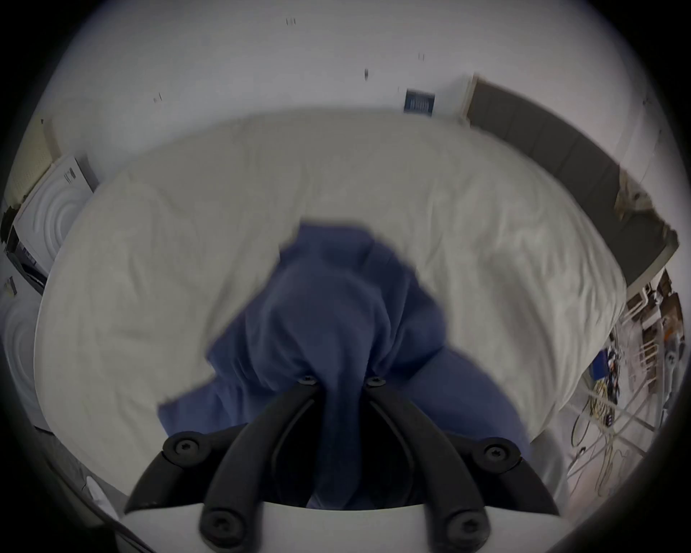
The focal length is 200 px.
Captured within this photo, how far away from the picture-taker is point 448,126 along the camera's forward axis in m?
0.62

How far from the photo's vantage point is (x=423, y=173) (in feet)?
1.17

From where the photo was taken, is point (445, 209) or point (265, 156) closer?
point (445, 209)

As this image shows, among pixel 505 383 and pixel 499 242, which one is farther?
pixel 499 242

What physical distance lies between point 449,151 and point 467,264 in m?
0.41

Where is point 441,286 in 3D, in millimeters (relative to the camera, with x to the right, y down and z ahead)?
(111, 11, 222)

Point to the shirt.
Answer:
[337, 309]

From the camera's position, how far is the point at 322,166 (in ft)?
1.12

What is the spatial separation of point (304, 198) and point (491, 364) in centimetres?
32.6

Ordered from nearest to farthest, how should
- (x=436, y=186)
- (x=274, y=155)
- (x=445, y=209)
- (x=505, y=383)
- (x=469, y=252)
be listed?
(x=505, y=383), (x=469, y=252), (x=445, y=209), (x=436, y=186), (x=274, y=155)

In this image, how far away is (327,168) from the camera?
0.34 meters

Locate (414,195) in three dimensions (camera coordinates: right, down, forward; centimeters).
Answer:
(11.3, -13.6, 31.0)

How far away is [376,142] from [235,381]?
0.53 metres

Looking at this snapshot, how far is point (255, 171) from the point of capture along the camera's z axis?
33.0 centimetres

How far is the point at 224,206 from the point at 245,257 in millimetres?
123

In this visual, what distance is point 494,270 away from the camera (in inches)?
9.53

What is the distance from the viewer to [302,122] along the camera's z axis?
51.7 centimetres

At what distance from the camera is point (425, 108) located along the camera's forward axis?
0.80m
